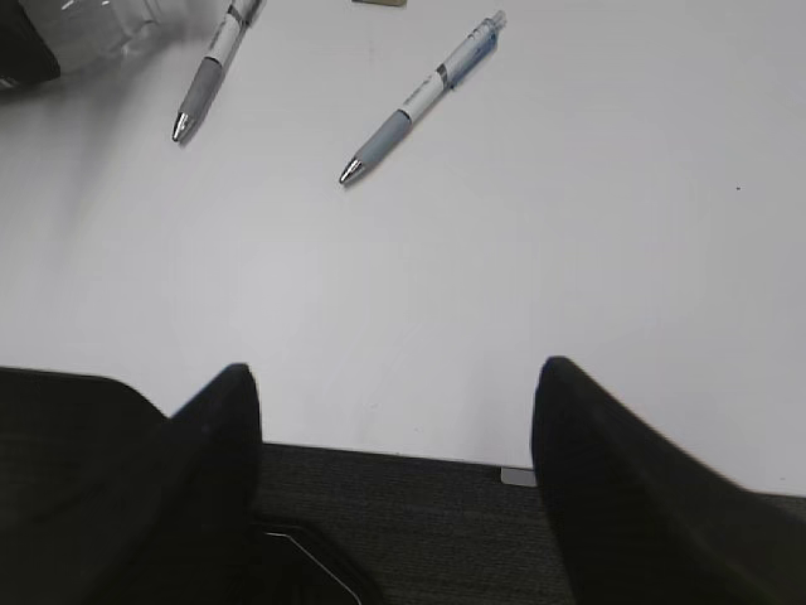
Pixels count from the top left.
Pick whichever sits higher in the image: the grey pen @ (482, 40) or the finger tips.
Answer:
The grey pen @ (482, 40).
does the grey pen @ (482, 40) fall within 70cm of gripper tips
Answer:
Yes.
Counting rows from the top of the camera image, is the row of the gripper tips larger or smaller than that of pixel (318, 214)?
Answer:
Larger.
